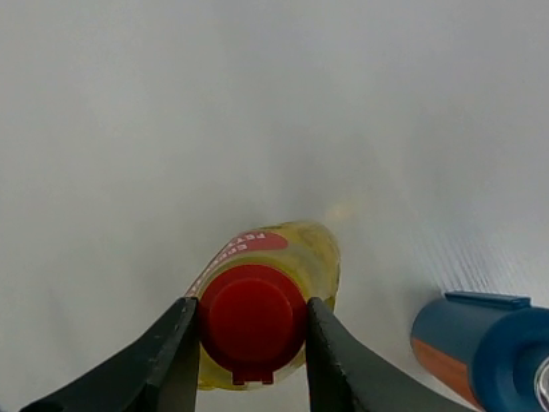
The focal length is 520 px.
Find the true width of the red cap. Answer in cm. Roughly is fine. Number only. 3
Could you estimate how far the red cap is from the camera? Answer in cm. Roughly is fine. Number only. 13
how far the red cap at 253,304 from the blue-capped bottle at 516,357
Answer in cm. Roughly is fine. Number only. 14
